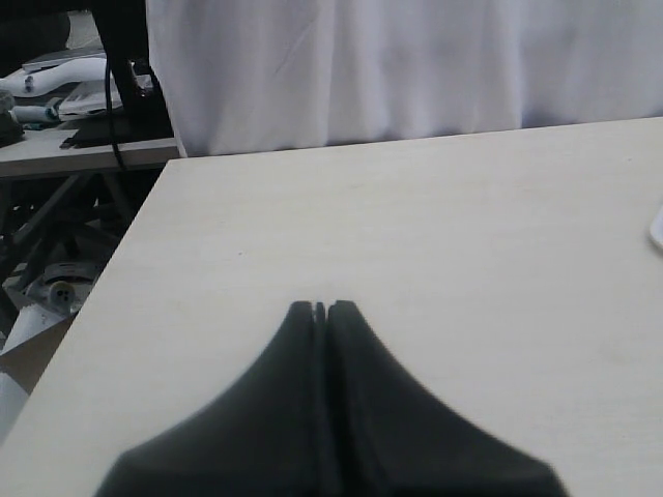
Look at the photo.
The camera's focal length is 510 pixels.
Depth reading at pixel x=311, y=62? A rough figure will do. Spell it out.
Sixty-two centimetres
Is pixel x=660, y=220 set back farther from the camera than pixel x=54, y=123?
Nope
Does pixel x=291, y=48 lie farther from the camera than pixel x=60, y=415?
Yep
I'd like to know the distance between pixel x=291, y=48 and pixel x=660, y=220. A rough figure will do. Spell it out.
Forty-three centimetres
Looking at this photo, is pixel x=151, y=166 farther from the camera than pixel x=372, y=351?
Yep
Please determine how far apart pixel x=54, y=123 and pixel x=311, y=62 are. A rough figure will do. Spell it out.
Fifty-two centimetres
